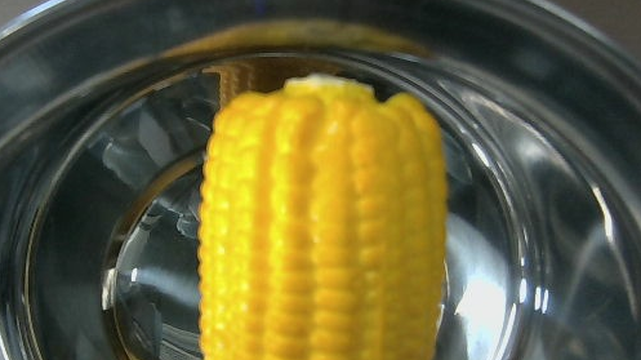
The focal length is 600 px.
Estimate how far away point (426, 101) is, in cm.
16.7
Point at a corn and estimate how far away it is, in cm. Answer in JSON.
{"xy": [323, 232], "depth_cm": 10.6}
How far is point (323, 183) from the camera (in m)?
0.10
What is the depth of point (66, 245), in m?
0.20
